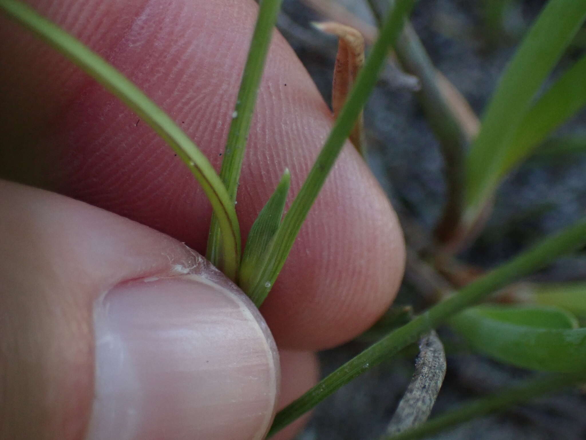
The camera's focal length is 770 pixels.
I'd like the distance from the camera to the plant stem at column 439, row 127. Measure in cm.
8.0 cm

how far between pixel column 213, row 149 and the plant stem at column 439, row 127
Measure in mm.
26 mm

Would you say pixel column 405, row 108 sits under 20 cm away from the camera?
yep

